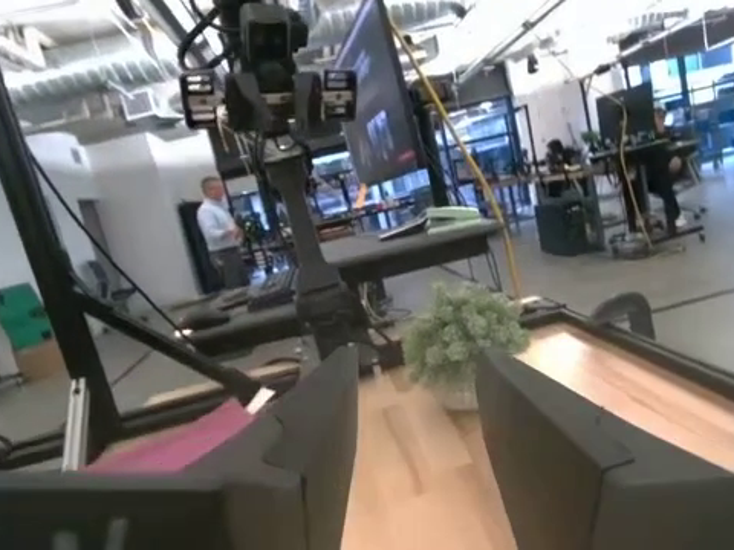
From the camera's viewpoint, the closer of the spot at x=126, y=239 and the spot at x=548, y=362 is the spot at x=548, y=362.
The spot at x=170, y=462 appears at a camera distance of 0.61 meters.
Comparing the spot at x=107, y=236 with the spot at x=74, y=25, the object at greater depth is the spot at x=107, y=236.
